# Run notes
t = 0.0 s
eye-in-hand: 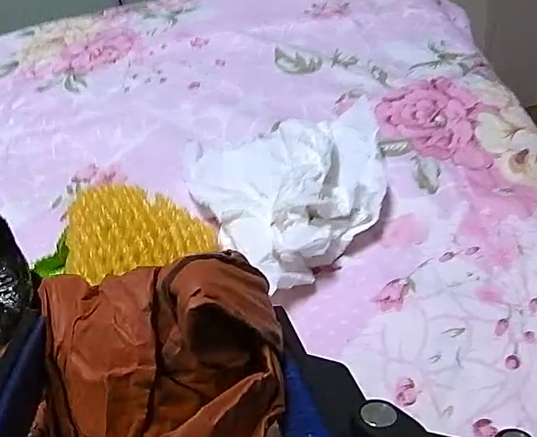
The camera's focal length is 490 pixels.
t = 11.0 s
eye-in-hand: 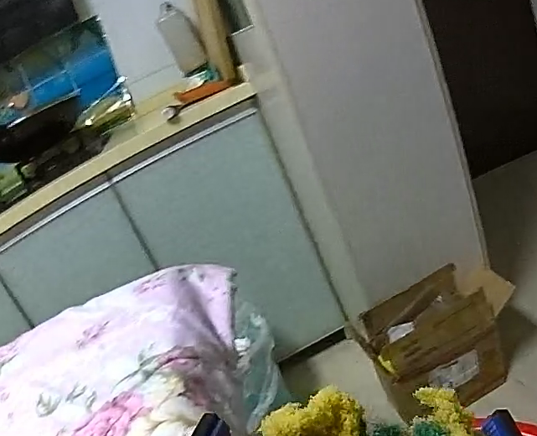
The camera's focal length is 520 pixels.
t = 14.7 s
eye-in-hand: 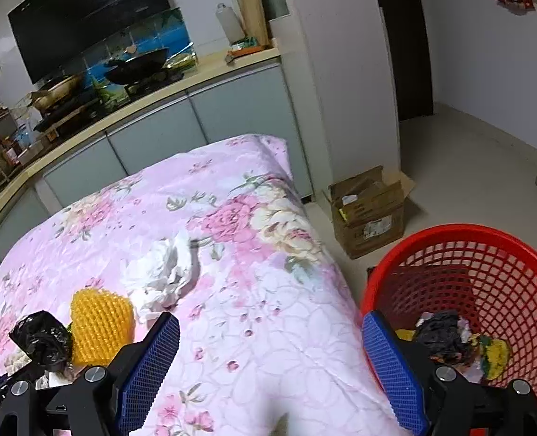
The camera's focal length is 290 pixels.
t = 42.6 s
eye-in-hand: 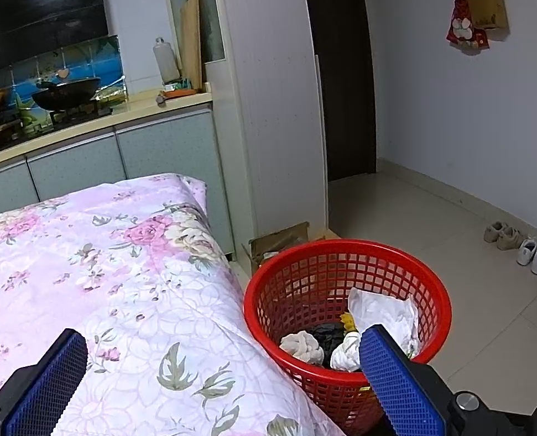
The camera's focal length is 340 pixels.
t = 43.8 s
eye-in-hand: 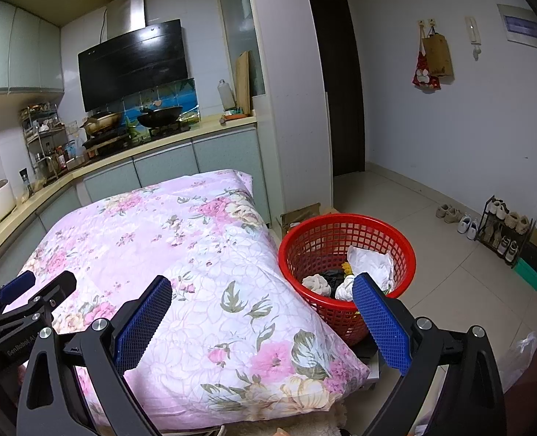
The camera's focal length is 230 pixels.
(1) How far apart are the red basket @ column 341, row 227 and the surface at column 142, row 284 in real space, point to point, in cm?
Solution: 34.2
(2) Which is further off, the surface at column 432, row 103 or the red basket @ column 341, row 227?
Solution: surface at column 432, row 103
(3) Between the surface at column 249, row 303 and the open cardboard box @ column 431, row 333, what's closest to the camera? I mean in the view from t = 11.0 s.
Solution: open cardboard box @ column 431, row 333
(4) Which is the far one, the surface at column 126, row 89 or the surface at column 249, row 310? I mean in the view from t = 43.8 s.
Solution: surface at column 126, row 89
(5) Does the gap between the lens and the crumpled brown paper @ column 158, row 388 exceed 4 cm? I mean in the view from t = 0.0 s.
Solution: yes
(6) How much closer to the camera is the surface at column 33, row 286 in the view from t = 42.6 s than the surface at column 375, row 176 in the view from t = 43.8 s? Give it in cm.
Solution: 183.4
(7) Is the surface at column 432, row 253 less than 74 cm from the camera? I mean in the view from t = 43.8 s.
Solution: no
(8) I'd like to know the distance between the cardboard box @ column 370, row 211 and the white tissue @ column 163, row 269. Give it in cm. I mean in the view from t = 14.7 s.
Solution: 87.0
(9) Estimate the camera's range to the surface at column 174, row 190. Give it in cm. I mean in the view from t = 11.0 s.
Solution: 119.4
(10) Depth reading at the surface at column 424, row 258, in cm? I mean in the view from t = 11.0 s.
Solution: 109.9
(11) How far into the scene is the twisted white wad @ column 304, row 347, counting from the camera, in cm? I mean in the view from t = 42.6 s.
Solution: 33.1
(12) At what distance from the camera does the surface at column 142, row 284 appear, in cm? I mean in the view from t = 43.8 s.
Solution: 27.5
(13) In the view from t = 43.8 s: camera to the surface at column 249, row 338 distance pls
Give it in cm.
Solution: 19.4
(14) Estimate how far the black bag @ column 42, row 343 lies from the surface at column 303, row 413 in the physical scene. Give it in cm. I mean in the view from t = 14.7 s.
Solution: 21.1
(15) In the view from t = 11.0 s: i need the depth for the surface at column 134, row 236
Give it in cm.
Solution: 120.0
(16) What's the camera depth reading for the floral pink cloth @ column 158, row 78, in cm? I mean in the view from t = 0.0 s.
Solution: 34.3
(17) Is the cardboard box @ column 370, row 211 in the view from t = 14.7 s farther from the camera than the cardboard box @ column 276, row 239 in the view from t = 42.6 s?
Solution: no
